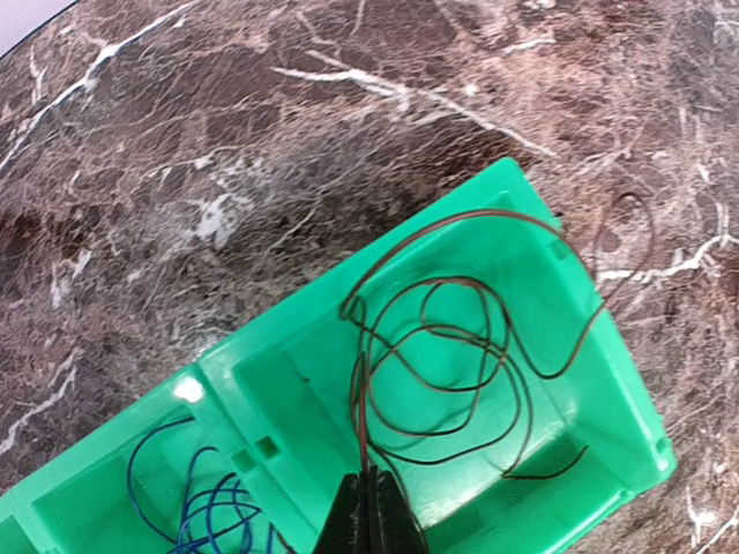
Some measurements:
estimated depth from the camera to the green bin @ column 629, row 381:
114 millimetres
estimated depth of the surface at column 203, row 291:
195 millimetres
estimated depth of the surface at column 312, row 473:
114 millimetres
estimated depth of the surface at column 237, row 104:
202 millimetres
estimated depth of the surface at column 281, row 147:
200 millimetres
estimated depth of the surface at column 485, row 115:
202 millimetres
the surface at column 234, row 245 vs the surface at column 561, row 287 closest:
the surface at column 561, row 287
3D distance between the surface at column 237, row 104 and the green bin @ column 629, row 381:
230 millimetres
